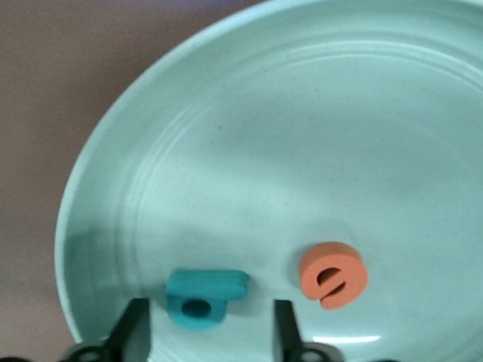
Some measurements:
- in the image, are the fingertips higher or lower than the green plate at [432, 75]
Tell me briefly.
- The fingertips are lower in the image.
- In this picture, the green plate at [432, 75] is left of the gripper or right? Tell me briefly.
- Should be right.
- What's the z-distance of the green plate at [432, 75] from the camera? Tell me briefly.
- 12.9 cm from the camera.
